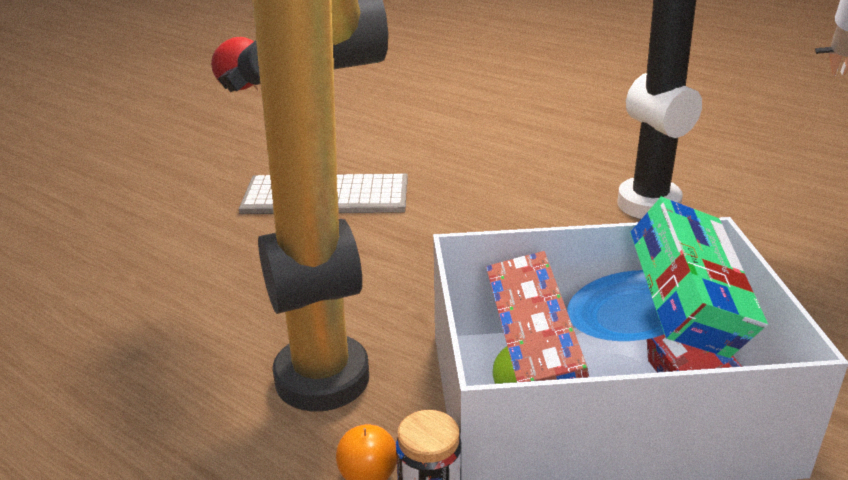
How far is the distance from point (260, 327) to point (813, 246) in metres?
0.90

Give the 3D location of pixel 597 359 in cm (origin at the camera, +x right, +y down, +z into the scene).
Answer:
(23.4, 16.1, 108.1)

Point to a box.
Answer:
[696, 279]

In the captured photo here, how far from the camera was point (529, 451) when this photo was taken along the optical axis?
0.85 m

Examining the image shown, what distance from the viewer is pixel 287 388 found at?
3.305ft

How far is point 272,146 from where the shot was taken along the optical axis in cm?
82.8

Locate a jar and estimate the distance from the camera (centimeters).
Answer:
(428, 447), 79.4 centimeters

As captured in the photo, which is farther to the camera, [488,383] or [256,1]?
[488,383]

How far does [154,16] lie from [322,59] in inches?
78.89

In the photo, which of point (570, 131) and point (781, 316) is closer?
point (781, 316)

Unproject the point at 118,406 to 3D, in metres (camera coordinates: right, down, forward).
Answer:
(-0.394, 0.215, 1.031)

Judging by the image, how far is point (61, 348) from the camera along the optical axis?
1134 mm

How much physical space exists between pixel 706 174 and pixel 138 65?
4.867 ft

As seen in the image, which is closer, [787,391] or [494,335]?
[787,391]

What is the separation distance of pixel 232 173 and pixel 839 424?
3.731ft

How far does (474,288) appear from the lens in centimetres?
109.5

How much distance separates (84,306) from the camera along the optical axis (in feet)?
4.00

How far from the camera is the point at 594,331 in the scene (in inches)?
38.42

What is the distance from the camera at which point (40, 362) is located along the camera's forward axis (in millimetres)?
1109
